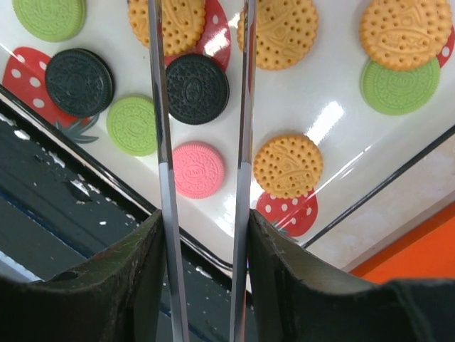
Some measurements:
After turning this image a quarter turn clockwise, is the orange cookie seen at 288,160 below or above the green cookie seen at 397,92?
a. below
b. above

b.

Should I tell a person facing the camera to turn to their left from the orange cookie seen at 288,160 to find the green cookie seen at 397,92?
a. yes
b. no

a.

